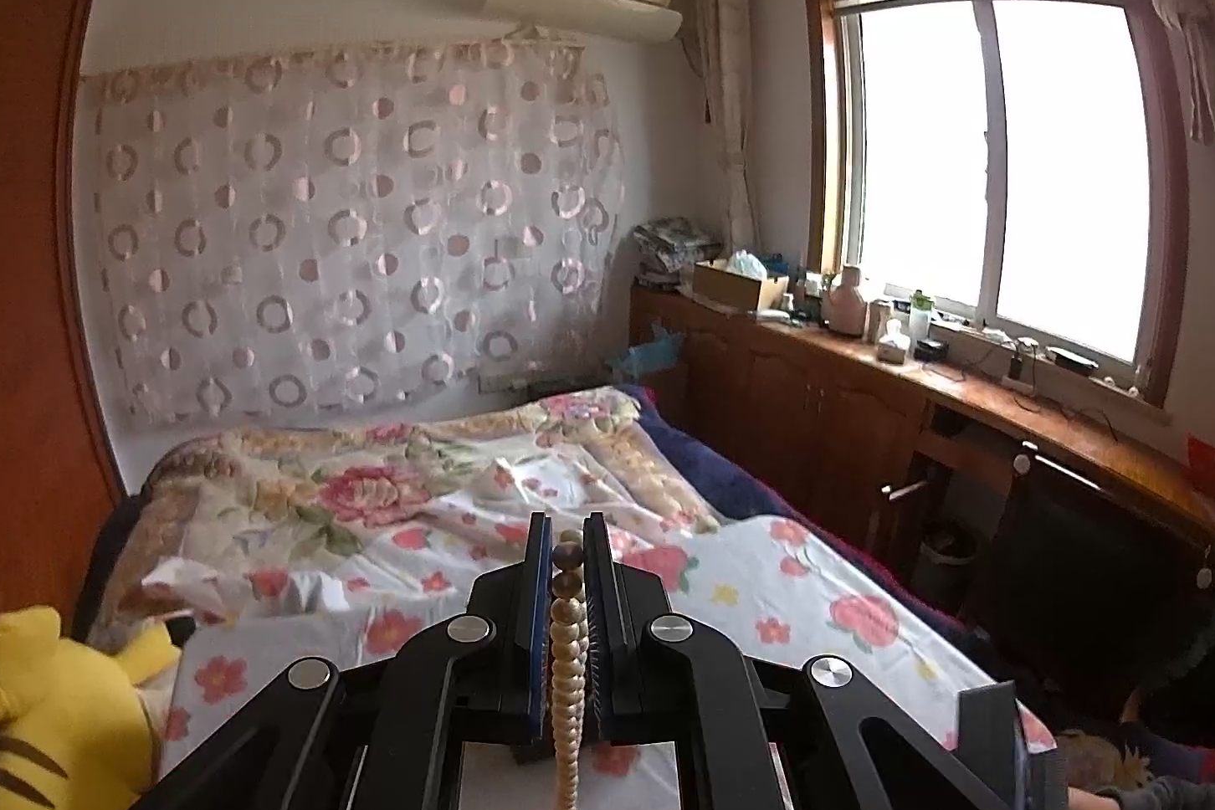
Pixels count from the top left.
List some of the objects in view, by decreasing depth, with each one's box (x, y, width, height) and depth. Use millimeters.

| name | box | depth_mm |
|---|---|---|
| blue plastic bag | [607, 320, 77, 62] | 2054 |
| cardboard box | [692, 259, 96, 51] | 1943 |
| beige curtain | [77, 40, 546, 384] | 1687 |
| trash can | [910, 522, 68, 93] | 1203 |
| floral blanket | [90, 388, 629, 261] | 1000 |

